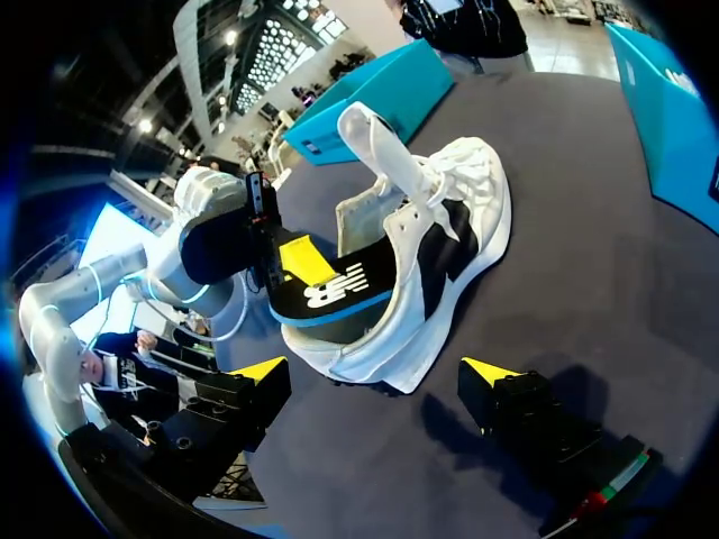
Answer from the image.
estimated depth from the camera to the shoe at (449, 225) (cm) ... 17.6
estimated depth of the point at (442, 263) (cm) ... 17.2
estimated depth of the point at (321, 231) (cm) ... 43.0
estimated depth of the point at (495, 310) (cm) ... 18.9
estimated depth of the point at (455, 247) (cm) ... 17.7
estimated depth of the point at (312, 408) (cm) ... 26.4
